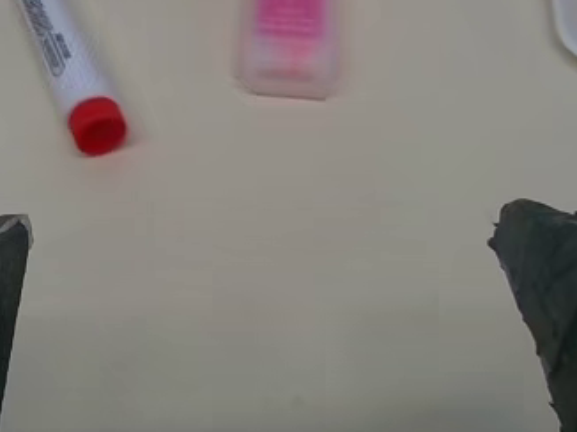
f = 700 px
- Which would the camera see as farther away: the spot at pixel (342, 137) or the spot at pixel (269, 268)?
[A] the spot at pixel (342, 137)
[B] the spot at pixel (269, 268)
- [A] the spot at pixel (342, 137)
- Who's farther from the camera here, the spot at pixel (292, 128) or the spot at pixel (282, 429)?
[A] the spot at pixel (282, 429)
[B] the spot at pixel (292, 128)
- [B] the spot at pixel (292, 128)
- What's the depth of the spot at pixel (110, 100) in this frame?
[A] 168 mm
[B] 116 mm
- [A] 168 mm
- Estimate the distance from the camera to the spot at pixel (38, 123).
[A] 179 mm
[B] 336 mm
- [A] 179 mm
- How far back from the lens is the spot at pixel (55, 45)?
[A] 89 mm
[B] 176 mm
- [B] 176 mm
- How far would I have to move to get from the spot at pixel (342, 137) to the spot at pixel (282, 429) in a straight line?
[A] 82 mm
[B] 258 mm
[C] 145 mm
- [A] 82 mm
